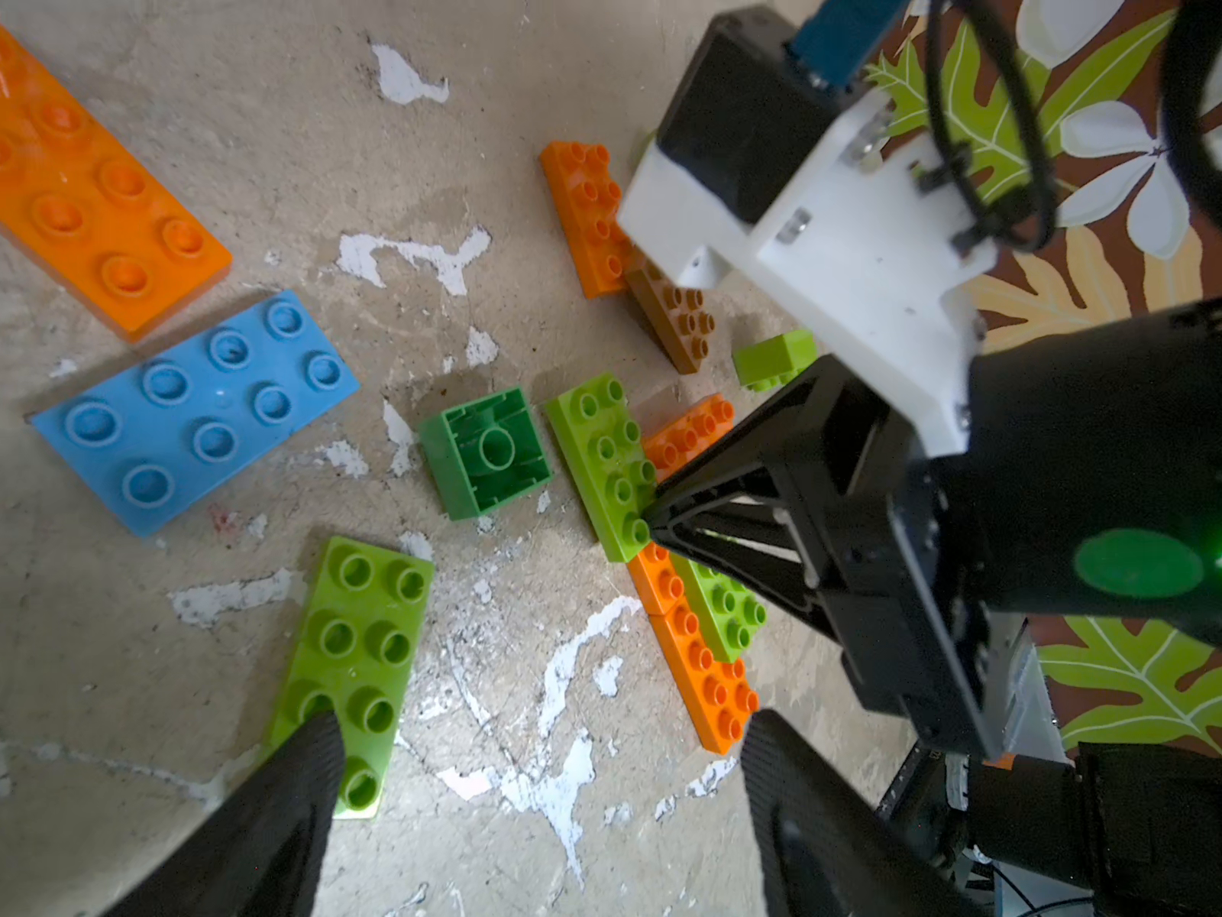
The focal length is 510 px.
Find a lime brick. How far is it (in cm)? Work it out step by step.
Location: (360, 632)
Opposite edges: (290, 665), (405, 693)
Apparent size = sqrt((405 - 290)^2 + (693 - 665)^2) = 118 px
True size ≈ 3.1 cm
Distance from the camera = focal length * true size / apparent size = 510 * 3.1 / 118 = 13.4 cm
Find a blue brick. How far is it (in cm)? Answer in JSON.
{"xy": [161, 431], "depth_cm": 12.0}
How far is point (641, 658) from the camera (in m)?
0.213
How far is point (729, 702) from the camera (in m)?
0.224
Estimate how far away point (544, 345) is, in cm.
20.9
